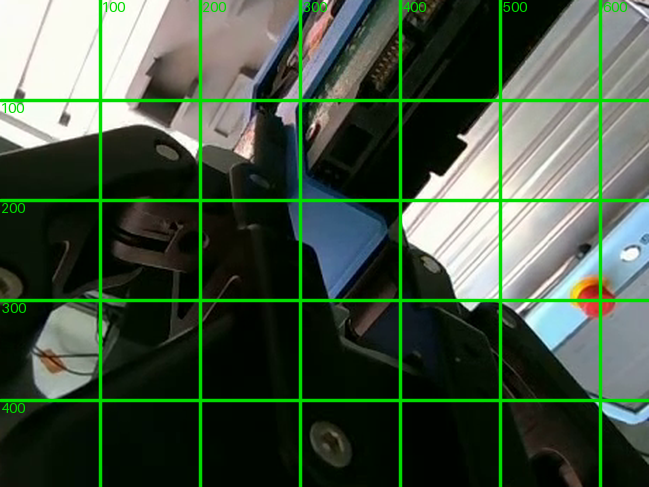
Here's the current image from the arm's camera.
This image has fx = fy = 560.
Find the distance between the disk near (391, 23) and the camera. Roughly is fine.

0.12 meters

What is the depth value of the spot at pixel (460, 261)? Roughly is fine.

0.56 meters

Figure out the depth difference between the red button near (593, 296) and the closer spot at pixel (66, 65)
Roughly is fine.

0.09 meters

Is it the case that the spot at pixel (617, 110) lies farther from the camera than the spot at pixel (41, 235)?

Yes

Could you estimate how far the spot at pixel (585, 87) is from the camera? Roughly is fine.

0.47 meters

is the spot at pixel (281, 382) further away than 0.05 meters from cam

Yes

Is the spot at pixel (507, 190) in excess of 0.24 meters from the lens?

Yes

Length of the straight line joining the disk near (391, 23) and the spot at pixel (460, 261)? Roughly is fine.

0.45 meters

